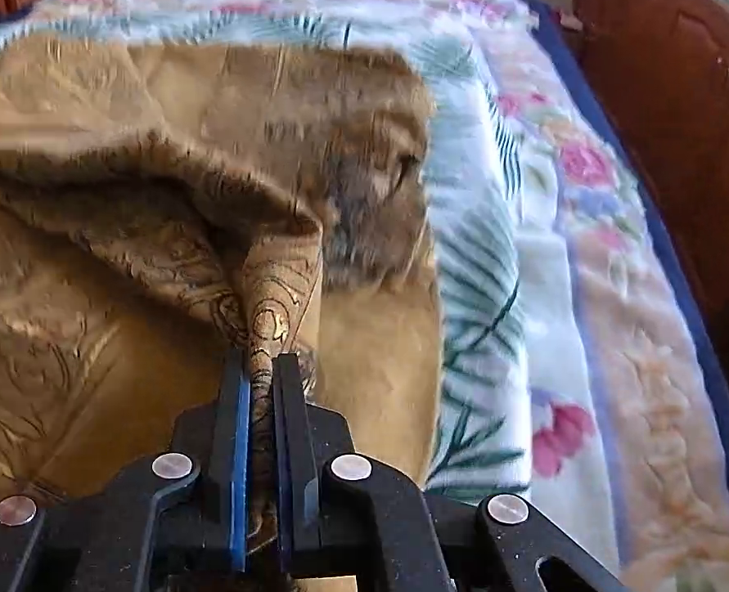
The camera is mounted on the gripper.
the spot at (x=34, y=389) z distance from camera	117 millimetres
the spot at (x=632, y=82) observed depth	1376 millimetres
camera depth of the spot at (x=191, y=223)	162 millimetres
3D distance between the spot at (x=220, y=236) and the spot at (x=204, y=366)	48 millimetres
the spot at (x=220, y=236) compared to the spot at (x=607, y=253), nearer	the spot at (x=220, y=236)
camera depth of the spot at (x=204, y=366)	133 millimetres
